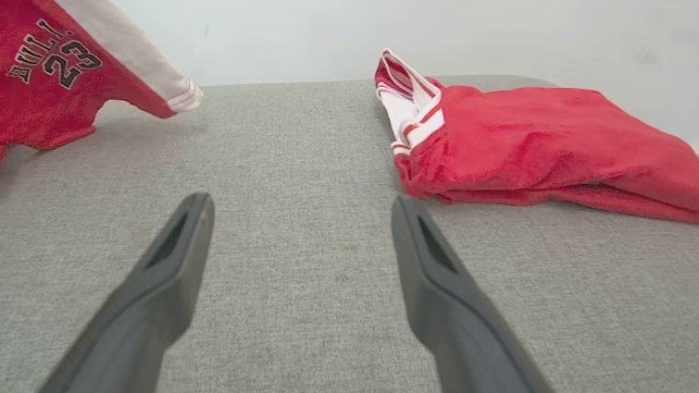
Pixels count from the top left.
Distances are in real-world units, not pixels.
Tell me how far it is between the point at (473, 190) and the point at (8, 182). A string stretched from the point at (473, 190) to the point at (8, 182) would measure 29.2 cm.
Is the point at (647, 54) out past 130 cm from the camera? No.
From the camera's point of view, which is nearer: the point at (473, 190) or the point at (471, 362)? For the point at (473, 190) versus the point at (471, 362), closer to the camera is the point at (471, 362).
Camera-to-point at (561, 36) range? Relative to the camera, the point at (561, 36) sits at a depth of 73.0 cm.
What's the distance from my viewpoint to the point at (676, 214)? The picture puts the point at (676, 214) at a depth of 28.9 cm.
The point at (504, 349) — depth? In this image, the depth of the point at (504, 349) is roughly 7.2 cm.
